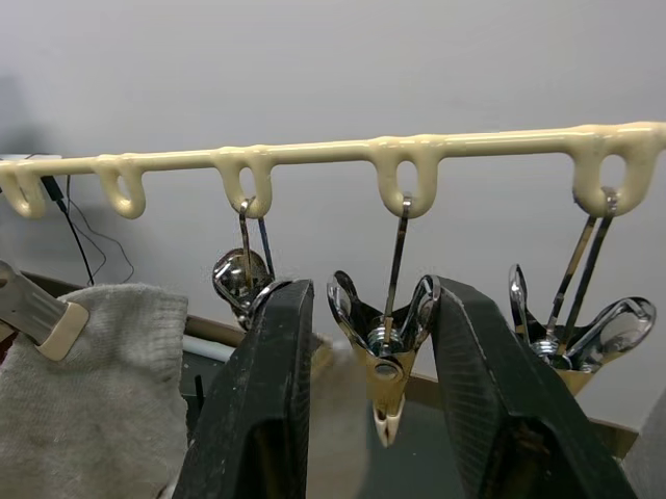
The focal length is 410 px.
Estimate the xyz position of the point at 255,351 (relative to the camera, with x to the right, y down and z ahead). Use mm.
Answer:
(-14, 18, 70)

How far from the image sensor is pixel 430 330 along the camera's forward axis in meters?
0.108

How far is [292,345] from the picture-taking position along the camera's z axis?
0.071 metres

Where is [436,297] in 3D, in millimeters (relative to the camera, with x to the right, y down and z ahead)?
(24, 12, 97)

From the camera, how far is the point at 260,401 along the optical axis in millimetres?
61

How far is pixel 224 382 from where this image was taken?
6.6cm

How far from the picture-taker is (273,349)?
0.070 metres

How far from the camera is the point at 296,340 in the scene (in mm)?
72

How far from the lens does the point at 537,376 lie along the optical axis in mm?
66

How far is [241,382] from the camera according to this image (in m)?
0.064

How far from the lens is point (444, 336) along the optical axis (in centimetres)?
9.0
